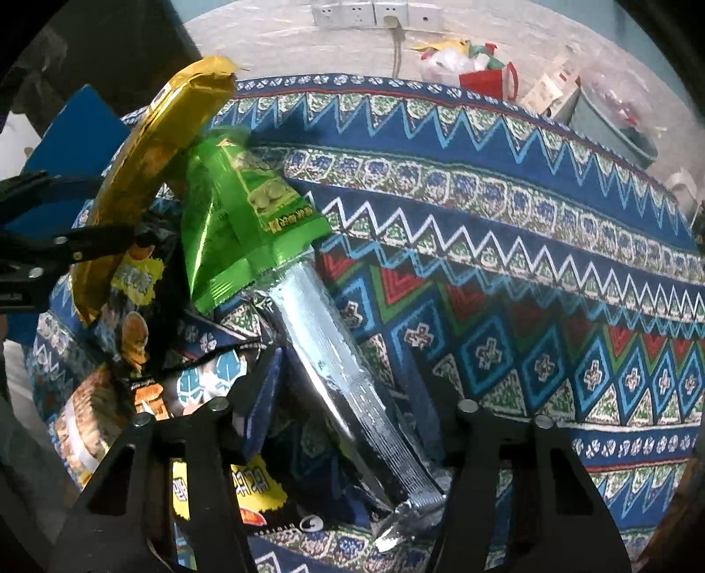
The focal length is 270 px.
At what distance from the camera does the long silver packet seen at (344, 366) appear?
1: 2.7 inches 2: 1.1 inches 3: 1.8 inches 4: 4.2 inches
4: 4.2 inches
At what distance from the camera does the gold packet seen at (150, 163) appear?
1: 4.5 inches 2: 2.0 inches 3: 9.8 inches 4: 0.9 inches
1: 4.5 inches
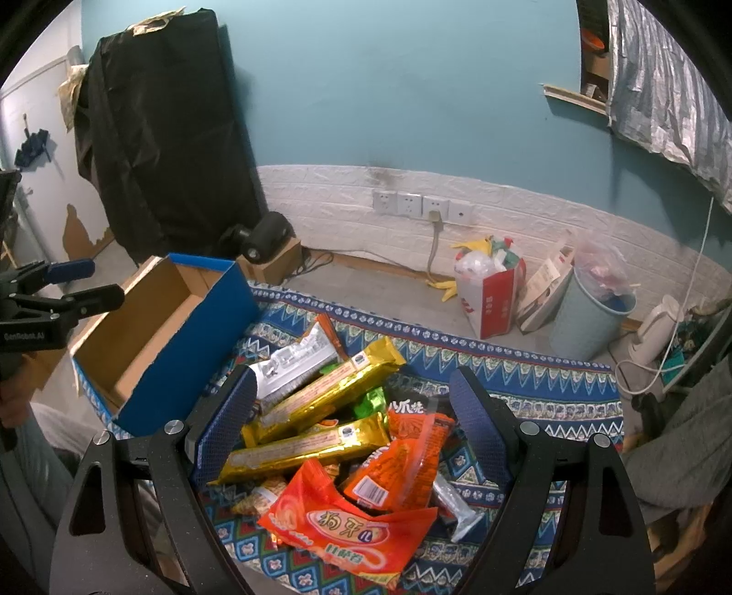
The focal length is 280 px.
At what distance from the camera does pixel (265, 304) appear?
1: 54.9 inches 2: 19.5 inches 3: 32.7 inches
2: 19.5 inches
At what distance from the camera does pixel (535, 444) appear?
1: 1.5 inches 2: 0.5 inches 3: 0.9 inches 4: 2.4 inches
4: 2.4 inches
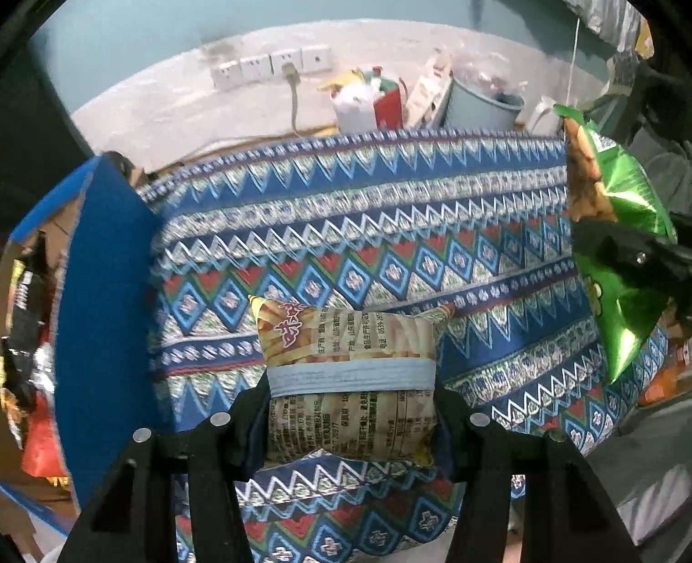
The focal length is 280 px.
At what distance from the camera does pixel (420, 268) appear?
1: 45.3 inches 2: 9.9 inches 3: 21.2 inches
2: 9.9 inches
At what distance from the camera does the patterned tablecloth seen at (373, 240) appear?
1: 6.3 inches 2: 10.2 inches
2: 10.2 inches
